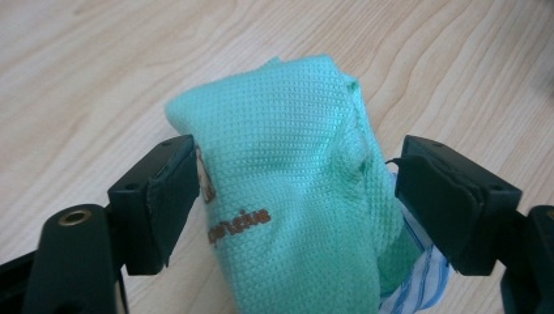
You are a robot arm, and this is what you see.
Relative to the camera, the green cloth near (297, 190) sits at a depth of 0.116m.
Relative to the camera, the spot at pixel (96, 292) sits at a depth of 0.048m.
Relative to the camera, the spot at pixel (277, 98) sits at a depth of 0.122m.
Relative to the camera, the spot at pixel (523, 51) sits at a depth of 0.194m.
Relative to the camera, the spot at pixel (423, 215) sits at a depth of 0.089m.
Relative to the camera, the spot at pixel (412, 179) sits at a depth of 0.094m.
